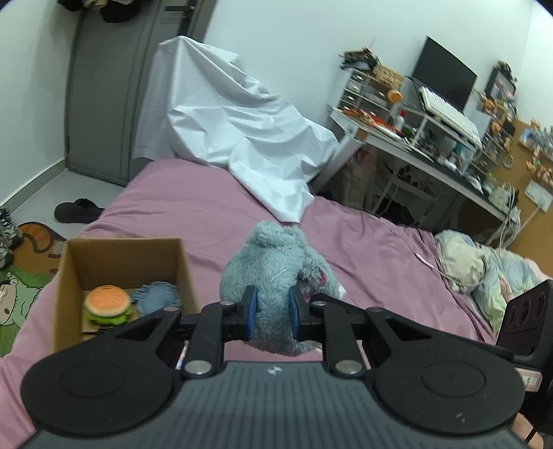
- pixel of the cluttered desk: x=414, y=137
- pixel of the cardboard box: x=69, y=276
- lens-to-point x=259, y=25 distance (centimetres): 80.6
